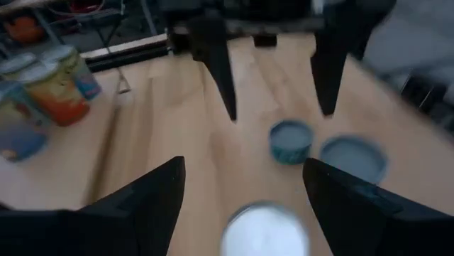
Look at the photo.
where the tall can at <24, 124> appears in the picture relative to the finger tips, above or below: above
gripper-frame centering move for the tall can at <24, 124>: left by 34.0 cm, then down by 6.0 cm
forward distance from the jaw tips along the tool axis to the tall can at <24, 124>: 25.0 cm
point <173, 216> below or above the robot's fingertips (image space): below
